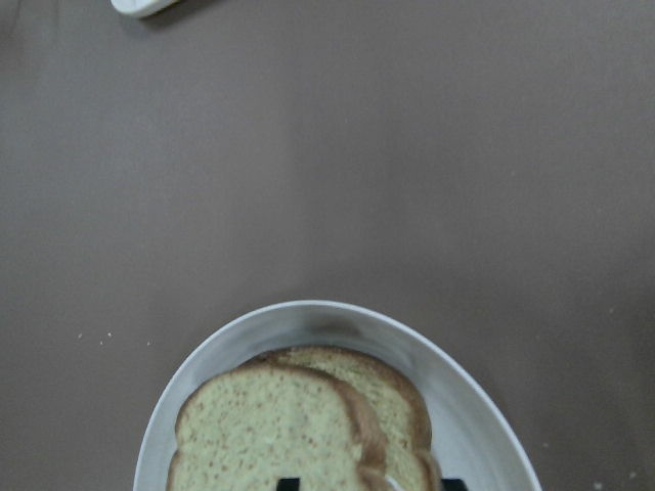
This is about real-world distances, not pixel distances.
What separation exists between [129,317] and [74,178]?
0.404 ft

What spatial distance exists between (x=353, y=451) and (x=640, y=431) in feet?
0.361

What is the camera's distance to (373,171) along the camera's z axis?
24.6cm

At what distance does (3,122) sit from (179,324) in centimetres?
27.4

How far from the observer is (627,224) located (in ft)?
0.634

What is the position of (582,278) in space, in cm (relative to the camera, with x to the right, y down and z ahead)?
(10.6, 1.5, 19.7)

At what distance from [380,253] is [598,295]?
9.7cm

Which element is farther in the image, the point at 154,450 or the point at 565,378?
the point at 154,450

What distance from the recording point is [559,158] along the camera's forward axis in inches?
8.21

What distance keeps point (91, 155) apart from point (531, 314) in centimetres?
31.3

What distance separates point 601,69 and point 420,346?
14.5 centimetres

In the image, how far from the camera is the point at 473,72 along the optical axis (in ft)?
0.760

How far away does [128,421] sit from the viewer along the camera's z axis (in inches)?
11.51

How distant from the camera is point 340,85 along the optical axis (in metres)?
0.263

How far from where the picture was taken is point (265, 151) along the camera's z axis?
27.8 cm

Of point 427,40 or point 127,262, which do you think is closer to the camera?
point 427,40

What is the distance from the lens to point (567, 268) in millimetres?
200

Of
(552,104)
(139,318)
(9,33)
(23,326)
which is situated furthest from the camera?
(9,33)

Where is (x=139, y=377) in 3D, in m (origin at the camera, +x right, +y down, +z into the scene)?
(-0.117, 0.083, 0.294)

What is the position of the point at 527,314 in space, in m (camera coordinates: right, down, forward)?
(0.086, 0.030, 0.204)

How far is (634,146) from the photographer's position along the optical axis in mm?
197

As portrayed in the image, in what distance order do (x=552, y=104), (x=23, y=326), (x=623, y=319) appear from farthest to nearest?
(x=23, y=326) > (x=552, y=104) > (x=623, y=319)

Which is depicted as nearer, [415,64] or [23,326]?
[415,64]
